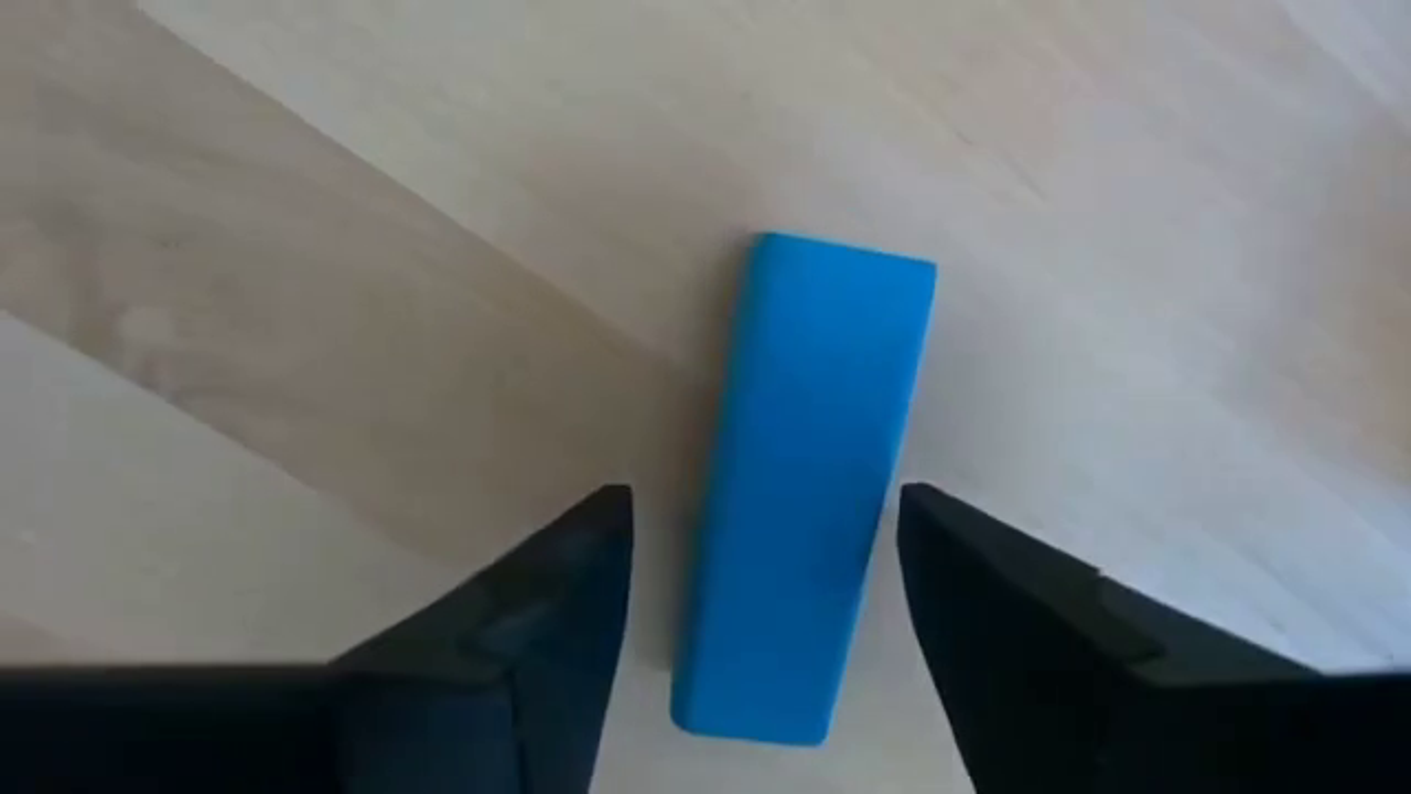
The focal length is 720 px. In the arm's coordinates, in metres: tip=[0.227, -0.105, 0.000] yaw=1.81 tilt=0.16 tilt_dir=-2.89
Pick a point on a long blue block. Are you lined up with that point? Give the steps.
Long blue block: at (834, 301)
Spot straight below the gripper: (770, 514)
Error right in the image ≈ 0.008 m
Error up in the image ≈ 0.033 m
Image right, in the arm's axes = (cos(yaw), sin(yaw)) = (cos(1.81), sin(1.81)) = (-0.237, 0.972)
Image up, in the arm's axes = (-sin(yaw), cos(yaw)) = (-0.972, -0.237)
Move = error right × image right + error up × image up = 0.008 × (-0.237, 0.972) + 0.033 × (-0.972, -0.237) = (-0.034, 0.000) m
New position = tip + move = (0.227, -0.105) + (-0.034, 0.000) = (0.193, -0.105) m
Length of the move = √((-0.034)² + 0.000²) = 0.034 m
Lined up (within 0.02 m)? 0.034 ≥ 0.02, so no
